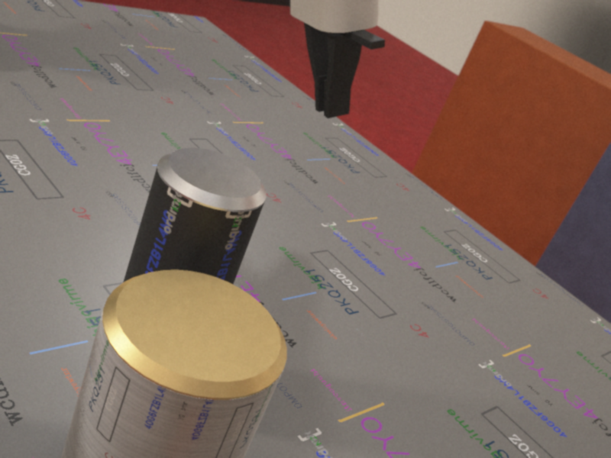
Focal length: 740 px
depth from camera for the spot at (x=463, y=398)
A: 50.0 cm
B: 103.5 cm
A
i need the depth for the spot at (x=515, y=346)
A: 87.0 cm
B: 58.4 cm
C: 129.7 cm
B
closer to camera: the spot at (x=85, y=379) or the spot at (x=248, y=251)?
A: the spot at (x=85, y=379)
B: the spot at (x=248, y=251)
A
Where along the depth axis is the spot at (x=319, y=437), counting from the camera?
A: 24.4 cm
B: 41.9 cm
B
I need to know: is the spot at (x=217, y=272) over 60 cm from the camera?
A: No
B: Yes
A
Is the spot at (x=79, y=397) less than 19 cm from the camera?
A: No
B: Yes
A
